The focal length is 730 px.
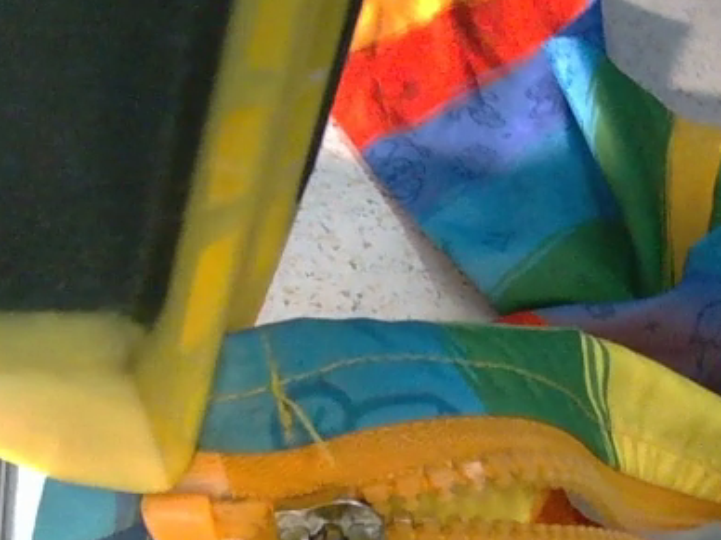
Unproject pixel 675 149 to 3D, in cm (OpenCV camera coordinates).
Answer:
(15.3, -5.8, 36.4)

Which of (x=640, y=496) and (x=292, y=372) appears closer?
(x=292, y=372)

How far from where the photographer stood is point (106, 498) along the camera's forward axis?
0.279 ft

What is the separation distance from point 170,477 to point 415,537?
3.0cm

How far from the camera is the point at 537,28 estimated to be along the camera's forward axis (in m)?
0.429

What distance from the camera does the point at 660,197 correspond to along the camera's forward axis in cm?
34.5

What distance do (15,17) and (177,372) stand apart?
31 millimetres

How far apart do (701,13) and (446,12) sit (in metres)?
0.153

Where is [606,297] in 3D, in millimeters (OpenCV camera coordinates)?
(101, 12, 302)

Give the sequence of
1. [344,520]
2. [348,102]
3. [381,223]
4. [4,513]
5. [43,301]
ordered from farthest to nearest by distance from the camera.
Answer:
[348,102], [381,223], [4,513], [344,520], [43,301]

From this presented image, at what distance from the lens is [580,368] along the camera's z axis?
11.5 centimetres

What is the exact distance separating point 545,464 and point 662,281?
0.253 metres

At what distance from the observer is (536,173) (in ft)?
1.147

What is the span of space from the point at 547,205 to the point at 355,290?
3.72 inches

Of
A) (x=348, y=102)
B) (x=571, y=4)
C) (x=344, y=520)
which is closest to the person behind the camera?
(x=344, y=520)

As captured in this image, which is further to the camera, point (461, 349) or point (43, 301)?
point (461, 349)

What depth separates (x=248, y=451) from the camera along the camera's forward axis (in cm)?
8.0

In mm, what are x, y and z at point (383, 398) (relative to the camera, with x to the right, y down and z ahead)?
(3, 16, 87)

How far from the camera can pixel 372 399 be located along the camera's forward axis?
0.087m

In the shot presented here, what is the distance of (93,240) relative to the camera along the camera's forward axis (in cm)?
4.4

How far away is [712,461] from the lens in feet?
0.437

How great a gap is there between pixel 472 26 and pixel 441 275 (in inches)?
6.73
